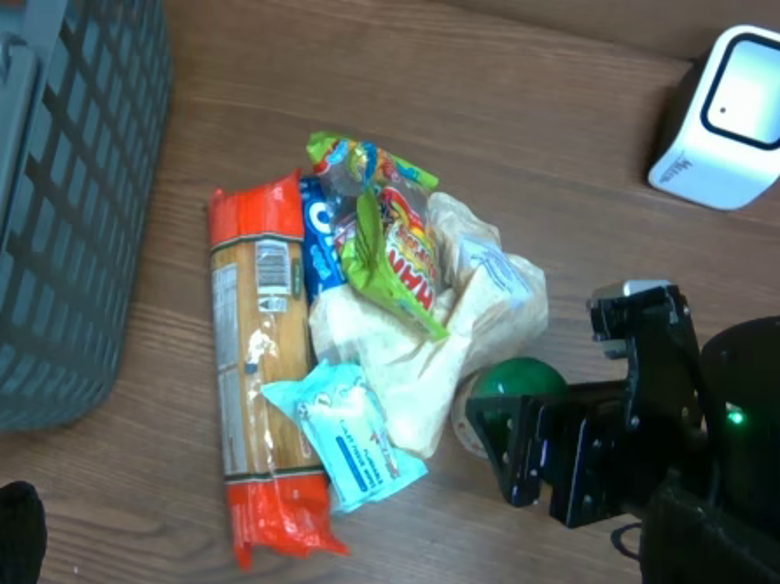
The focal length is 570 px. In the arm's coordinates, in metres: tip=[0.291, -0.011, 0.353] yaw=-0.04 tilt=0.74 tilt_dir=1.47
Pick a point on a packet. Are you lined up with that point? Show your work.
Packet: at (331, 404)
Spot straight below the gripper: (308, 488)
Error right in the picture ≈ 0.015 m
Error up in the picture ≈ 0.057 m
Picture right, in the arm's axes = (cos(yaw), sin(yaw)) = (cos(-0.04), sin(-0.04)) = (0.999, -0.040)
Picture up, in the arm's axes = (-sin(yaw), cos(yaw)) = (0.040, 0.999)
Move = error right × picture right + error up × picture up = 0.015 × (0.999, -0.040) + 0.057 × (0.040, 0.999) = (0.017, 0.056) m
Goal = tip + move = (0.291, -0.011) + (0.017, 0.056) = (0.308, 0.045) m
Distance to move = √(0.017² + 0.056²) = 0.059 m
Lined up (within 0.02 m)? 0.059 ≥ 0.02, so no
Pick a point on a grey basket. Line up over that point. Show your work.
Grey basket: at (9, 97)
Spot straight below the gripper: (308, 488)
Error right in the picture ≈ -0.120 m
Error up in the picture ≈ 0.145 m
Picture right, in the arm's axes = (cos(yaw), sin(yaw)) = (cos(-0.04), sin(-0.04)) = (0.999, -0.040)
Picture up, in the arm's axes = (-sin(yaw), cos(yaw)) = (0.040, 0.999)
Move = error right × picture right + error up × picture up = -0.120 × (0.999, -0.040) + 0.145 × (0.040, 0.999) = (-0.114, 0.150) m
Goal = tip + move = (0.291, -0.011) + (-0.114, 0.150) = (0.177, 0.139) m
Distance to move = √((-0.114)² + 0.150²) = 0.188 m
Lined up to begin with (within 0.02 m)? 0.188 ≥ 0.02, so no
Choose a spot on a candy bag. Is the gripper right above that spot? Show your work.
Candy bag: at (375, 184)
Spot straight below the gripper: (308, 488)
Error right in the picture ≈ 0.044 m
Error up in the picture ≈ 0.216 m
Picture right, in the arm's axes = (cos(yaw), sin(yaw)) = (cos(-0.04), sin(-0.04)) = (0.999, -0.040)
Picture up, in the arm's axes = (-sin(yaw), cos(yaw)) = (0.040, 0.999)
Move = error right × picture right + error up × picture up = 0.044 × (0.999, -0.040) + 0.216 × (0.040, 0.999) = (0.053, 0.214) m
Goal = tip + move = (0.291, -0.011) + (0.053, 0.214) = (0.344, 0.203) m
Distance to move = √(0.053² + 0.214²) = 0.220 m
Lined up (within 0.02 m)? 0.220 ≥ 0.02, so no
